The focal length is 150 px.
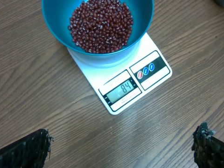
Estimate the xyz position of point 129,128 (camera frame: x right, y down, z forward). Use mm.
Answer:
(35, 88, 298)

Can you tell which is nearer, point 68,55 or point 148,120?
point 148,120

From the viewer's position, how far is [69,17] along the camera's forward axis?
0.28 meters

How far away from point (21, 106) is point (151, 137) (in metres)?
0.26

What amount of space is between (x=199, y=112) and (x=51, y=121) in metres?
0.30

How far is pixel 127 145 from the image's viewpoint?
0.961 feet

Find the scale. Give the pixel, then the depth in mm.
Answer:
[158,50], 301 mm

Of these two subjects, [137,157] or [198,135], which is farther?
[137,157]

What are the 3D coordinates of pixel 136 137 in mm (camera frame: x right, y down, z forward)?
(49, 105, 295)

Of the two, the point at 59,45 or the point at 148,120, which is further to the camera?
the point at 59,45

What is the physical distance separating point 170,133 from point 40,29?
346 mm

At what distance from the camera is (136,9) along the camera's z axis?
27.4 cm

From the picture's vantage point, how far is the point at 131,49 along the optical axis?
0.925 ft

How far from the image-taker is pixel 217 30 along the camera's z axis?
0.33 metres

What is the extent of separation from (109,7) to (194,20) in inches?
7.88

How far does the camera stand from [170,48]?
0.32 m

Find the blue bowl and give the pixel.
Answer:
(54,21)

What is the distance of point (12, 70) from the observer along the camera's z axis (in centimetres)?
31.7

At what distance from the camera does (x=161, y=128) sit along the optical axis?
0.976ft
